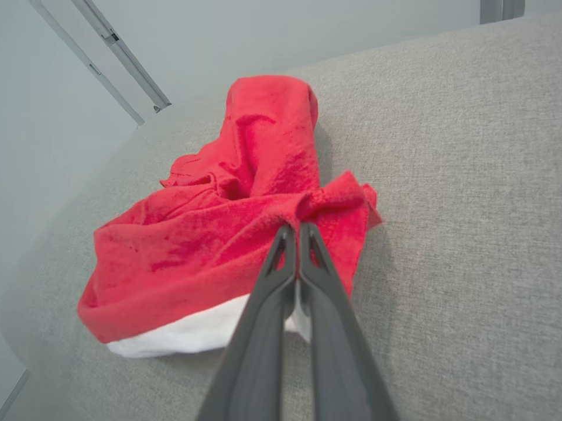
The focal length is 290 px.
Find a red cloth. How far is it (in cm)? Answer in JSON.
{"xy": [218, 234], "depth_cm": 15.8}
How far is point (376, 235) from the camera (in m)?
0.178
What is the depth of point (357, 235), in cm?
13.6
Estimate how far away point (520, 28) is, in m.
0.264
